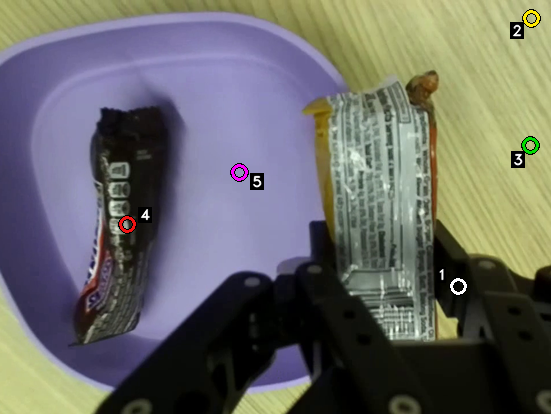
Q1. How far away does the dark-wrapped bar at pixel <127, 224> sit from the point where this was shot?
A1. approx. 19.1cm

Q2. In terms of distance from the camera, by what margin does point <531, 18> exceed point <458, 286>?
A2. approx. 4.8cm

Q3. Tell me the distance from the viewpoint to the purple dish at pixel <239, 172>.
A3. approx. 21.2cm

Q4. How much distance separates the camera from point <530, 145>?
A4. approx. 19.6cm

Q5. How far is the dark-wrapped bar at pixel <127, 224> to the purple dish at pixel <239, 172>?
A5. approx. 5.8cm

